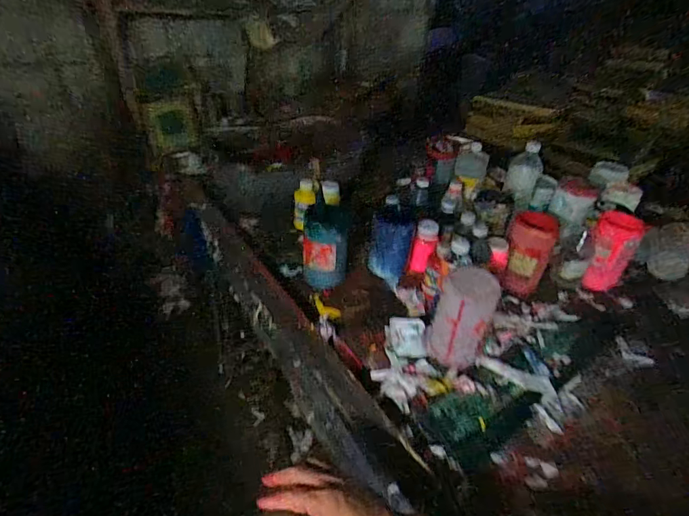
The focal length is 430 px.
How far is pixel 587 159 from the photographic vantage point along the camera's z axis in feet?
3.881

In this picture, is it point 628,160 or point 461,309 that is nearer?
point 461,309

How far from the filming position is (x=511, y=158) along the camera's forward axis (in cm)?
112.2

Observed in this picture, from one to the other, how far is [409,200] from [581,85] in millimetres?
576

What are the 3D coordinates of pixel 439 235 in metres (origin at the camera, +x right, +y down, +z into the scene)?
(0.221, -0.053, 1.007)

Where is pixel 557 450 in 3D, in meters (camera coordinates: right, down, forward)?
(0.325, 0.294, 0.662)

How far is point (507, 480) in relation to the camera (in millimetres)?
628

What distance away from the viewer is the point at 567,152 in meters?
1.222

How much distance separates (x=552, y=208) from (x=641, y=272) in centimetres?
24.9

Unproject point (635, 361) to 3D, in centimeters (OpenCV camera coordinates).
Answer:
(54.2, 19.3, 80.9)

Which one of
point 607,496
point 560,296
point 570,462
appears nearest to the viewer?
point 607,496

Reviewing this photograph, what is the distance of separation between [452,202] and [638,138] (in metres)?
0.509

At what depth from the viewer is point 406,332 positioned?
0.817 metres

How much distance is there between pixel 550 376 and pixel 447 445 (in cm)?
24.5

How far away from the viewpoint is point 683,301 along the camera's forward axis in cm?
94.2

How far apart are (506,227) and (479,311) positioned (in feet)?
1.021

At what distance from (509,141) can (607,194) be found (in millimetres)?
309

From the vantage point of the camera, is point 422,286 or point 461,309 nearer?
point 461,309

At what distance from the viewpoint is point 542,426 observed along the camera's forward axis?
2.284 ft

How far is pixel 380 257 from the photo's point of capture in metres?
0.959

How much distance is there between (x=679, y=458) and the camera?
1.837 ft

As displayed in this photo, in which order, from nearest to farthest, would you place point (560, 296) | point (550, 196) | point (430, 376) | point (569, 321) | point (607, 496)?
point (607, 496) < point (430, 376) < point (569, 321) < point (560, 296) < point (550, 196)
